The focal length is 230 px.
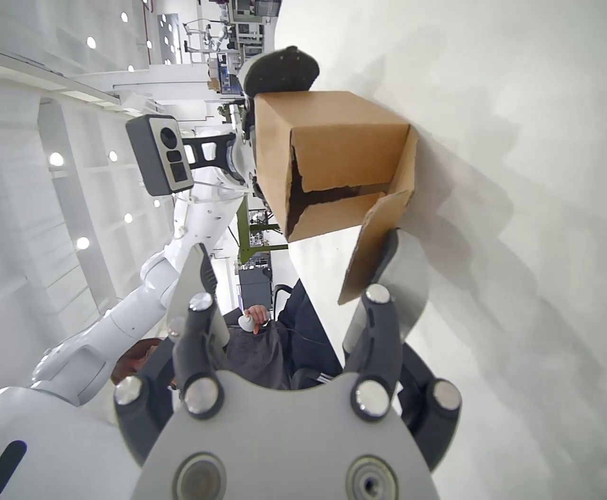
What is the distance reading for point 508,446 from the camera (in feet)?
0.297

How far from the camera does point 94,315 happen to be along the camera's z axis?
13.821 ft

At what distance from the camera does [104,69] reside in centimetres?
455.6

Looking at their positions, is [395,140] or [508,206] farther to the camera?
[395,140]

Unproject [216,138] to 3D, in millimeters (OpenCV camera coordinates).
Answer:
(-95, -119, 258)

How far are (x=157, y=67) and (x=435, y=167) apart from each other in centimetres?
690.6

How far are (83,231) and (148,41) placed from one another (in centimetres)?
504.1

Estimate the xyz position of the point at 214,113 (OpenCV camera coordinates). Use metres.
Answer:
(-2.265, -3.446, 5.963)

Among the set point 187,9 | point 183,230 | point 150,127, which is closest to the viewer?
point 150,127

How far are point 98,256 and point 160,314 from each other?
5549 mm

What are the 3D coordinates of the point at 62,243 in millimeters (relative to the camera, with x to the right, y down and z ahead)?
(-4159, 37, 3729)

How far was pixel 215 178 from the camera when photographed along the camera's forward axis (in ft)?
1.046

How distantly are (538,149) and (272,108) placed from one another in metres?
0.130

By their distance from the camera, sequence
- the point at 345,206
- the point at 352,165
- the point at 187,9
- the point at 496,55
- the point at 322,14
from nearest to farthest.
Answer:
the point at 496,55 < the point at 352,165 < the point at 345,206 < the point at 322,14 < the point at 187,9

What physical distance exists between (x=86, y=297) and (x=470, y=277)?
19.200ft

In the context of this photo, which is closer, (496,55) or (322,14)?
(496,55)

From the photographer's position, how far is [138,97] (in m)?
5.035

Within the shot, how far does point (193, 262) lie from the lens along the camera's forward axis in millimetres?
107

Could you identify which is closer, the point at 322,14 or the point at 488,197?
the point at 488,197

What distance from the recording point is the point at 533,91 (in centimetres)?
7.1

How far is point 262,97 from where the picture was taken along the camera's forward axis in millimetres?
158

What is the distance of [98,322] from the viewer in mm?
438

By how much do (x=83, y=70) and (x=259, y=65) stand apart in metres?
6.675
